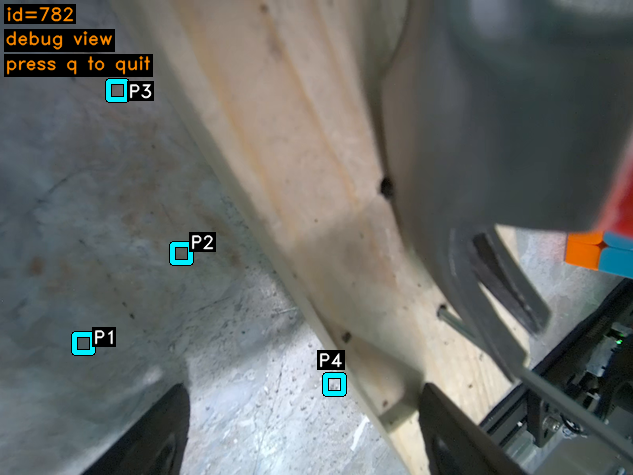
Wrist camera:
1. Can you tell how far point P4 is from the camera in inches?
5.2 inches
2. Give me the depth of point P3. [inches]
2.8 inches
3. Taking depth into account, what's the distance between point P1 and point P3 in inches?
2.9 inches
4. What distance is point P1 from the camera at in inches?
3.1 inches
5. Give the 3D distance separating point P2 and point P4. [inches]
3.7 inches
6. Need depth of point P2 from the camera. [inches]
3.4 inches
